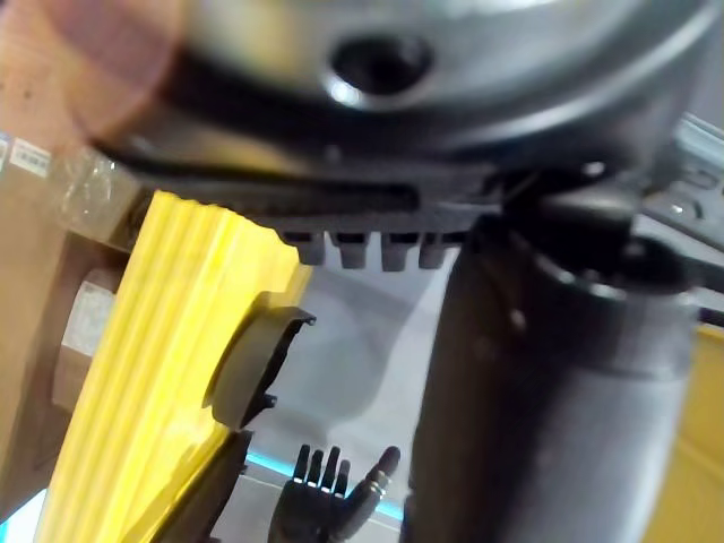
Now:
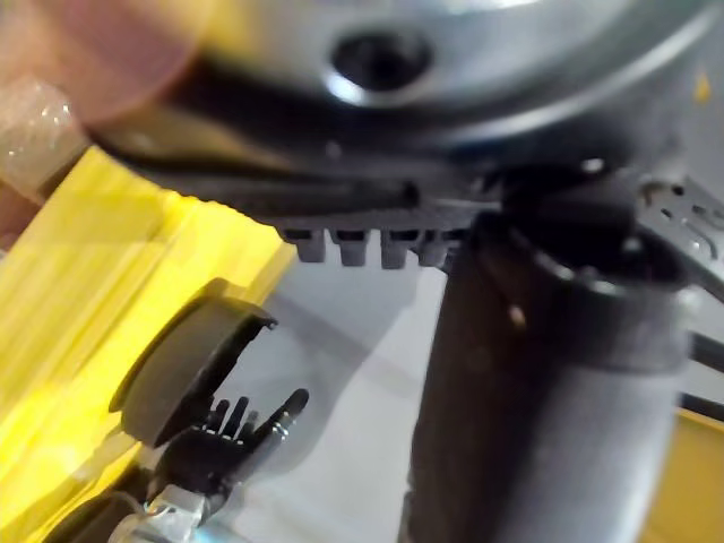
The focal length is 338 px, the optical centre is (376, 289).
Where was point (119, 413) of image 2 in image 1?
[210, 408]
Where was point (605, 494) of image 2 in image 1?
moved
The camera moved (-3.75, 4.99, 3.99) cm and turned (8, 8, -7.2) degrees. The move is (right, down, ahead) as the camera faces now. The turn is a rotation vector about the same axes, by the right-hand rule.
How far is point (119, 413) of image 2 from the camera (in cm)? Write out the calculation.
Same point in image 1: (210, 408)
Lens distortion: small
With the camera's turn undone = (210, 408) rotated by (-8, -8, 7.2) degrees = (114, 449)
Disparity in y = 449 - 413 = 36 px
Pixels from centre = 449 - 289 = 160 px
Depth = (focal length * move down - pixels from centre * move ahead) / disparity = (338 * 4.99 - 160 * 3.99) / 36 = (1686.62 - 638.4) / 36 = 1048.22 / 36 = 29.1 cm
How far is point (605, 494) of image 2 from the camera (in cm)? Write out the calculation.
Same point in image 1: it moved, so can't triangulate
Depth by eye ~ 4.9 cm
